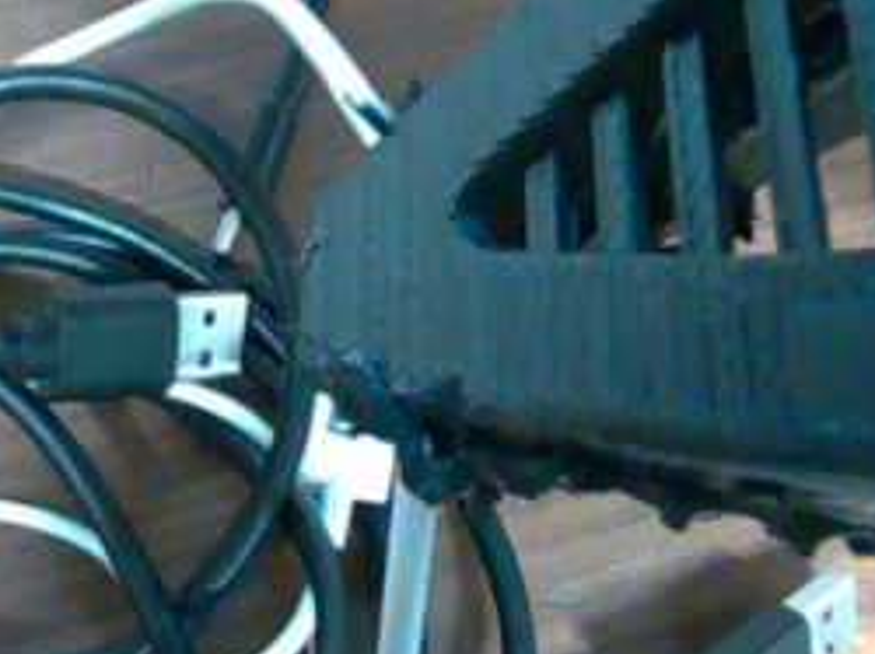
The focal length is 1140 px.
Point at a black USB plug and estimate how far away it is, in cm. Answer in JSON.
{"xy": [120, 337], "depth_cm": 15.0}
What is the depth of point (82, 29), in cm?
18.7
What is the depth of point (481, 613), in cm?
16.6
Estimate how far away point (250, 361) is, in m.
0.162
